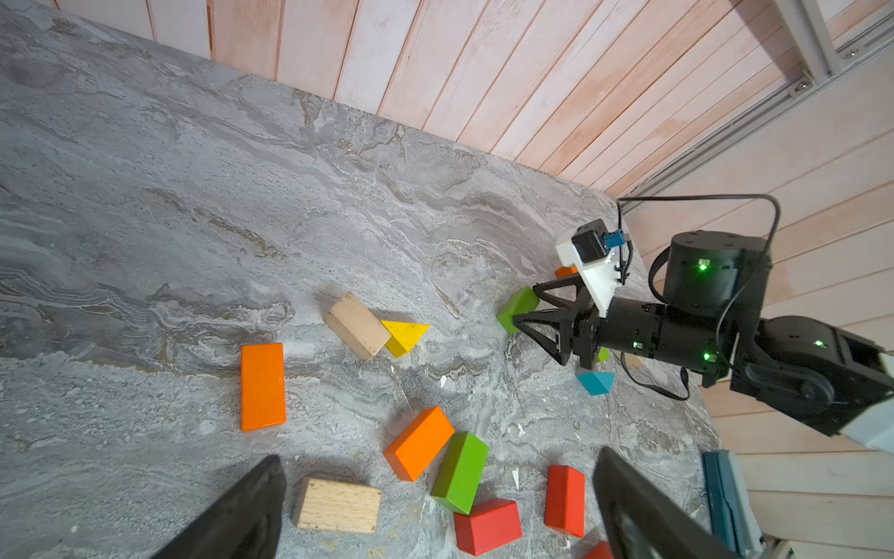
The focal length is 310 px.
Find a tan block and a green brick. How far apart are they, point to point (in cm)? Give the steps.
Tan block: pixel (349, 319), depth ~ 29.2 cm
Green brick: pixel (461, 472), depth ~ 29.0 cm
Offset across the image ~ 16.9 cm
Depth offset = 29.2 - 29.0 = 0.2 cm
Distance = sqrt(offset across the image**2 + depth offset**2) = sqrt(16.9**2 + 0.2**2) = 16.9 cm
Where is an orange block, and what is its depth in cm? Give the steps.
Location: (414, 449)
Edges: (405, 429), (434, 457)
Span in the image = sqrt((434 - 405)**2 + (457 - 429)**2) = 40 px
Physical span ~ 3.5 cm
Depth = focal length * physical span / span in the image = 310 * 3.5 / 40 = 27.1 cm
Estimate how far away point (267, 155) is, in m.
0.345
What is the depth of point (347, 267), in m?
0.342
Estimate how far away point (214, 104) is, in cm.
33.8
